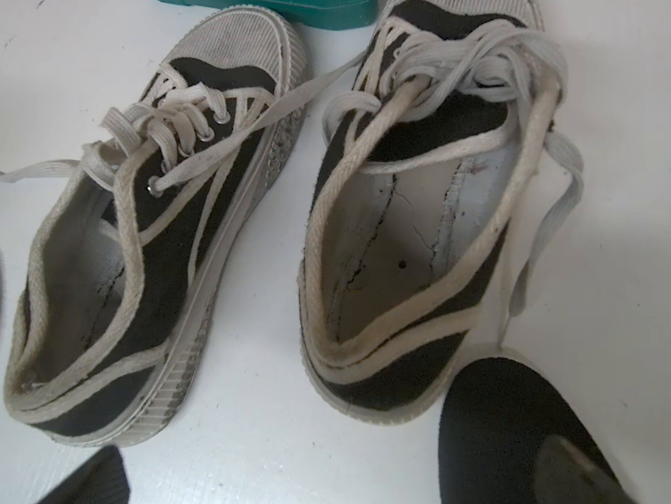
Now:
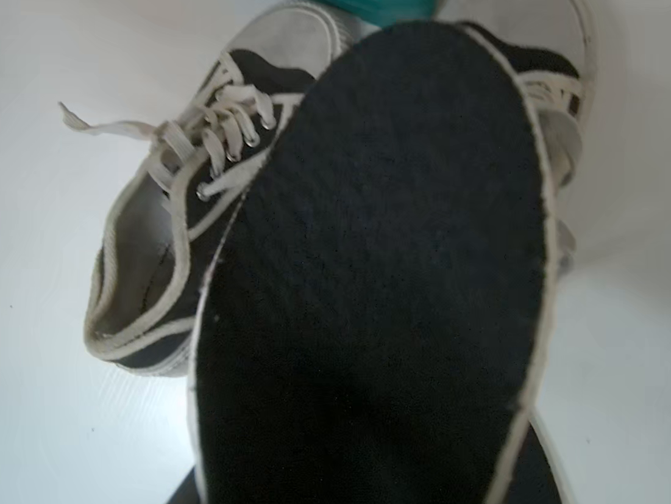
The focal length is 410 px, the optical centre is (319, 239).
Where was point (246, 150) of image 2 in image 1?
[199, 144]
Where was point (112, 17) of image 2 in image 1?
[28, 58]
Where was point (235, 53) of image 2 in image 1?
[175, 62]
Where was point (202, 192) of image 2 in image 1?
[154, 186]
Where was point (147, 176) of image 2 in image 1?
[83, 179]
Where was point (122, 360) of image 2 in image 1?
[60, 424]
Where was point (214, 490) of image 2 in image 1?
moved
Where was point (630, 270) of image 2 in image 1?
[619, 215]
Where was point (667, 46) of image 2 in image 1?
[594, 11]
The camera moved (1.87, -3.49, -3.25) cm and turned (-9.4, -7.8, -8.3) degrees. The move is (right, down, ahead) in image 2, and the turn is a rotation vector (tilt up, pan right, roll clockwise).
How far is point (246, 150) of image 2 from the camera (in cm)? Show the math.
Match in image 1: (199, 144)
Lens distortion: small
Corrected for the turn = (199, 144) rotated by (9.4, 7.8, 8.3) degrees = (273, 61)
Disparity in y = 61 - 150 = -89 px
Pixels from centre = 61 - 239 = -178 px
Depth = (focal length * move down - pixels from centre * move ahead) / disparity = (410 * (-3.49) - (-178) * (-3.25)) / (-89) = (-1430.9 - 578.5) / (-89) = -2009.4 / (-89) = 22.6 cm
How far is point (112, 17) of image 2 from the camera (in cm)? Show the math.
Match in image 1: (28, 58)
Lens distortion: small, but non-square pixels can throw off triangulation
Estimated depth ~ 34.9 cm
